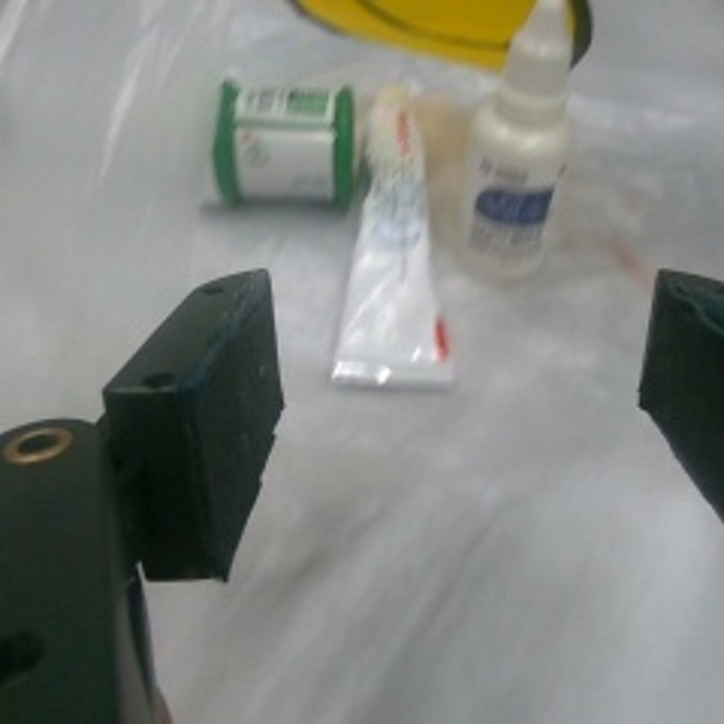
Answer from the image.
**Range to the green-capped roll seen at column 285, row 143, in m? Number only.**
0.21

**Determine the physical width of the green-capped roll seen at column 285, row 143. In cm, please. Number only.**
4

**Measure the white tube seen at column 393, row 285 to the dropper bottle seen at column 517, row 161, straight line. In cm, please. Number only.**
5

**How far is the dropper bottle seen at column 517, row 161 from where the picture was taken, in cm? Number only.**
18

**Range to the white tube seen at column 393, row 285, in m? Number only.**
0.20

